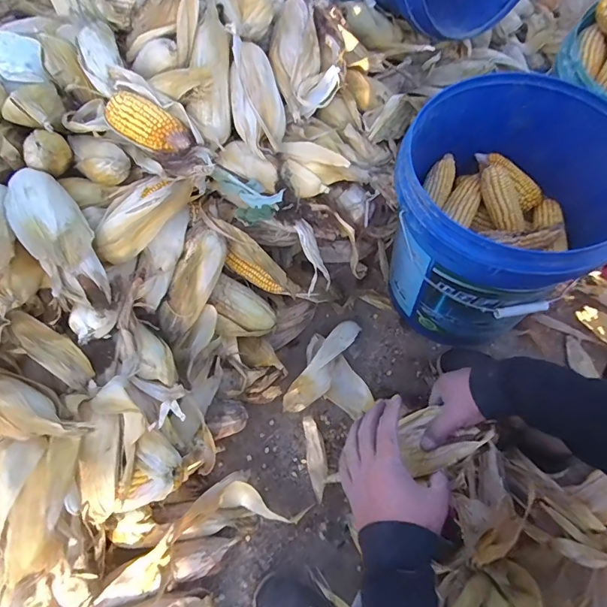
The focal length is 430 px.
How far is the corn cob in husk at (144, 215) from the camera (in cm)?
55.7
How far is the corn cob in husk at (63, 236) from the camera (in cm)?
53.0
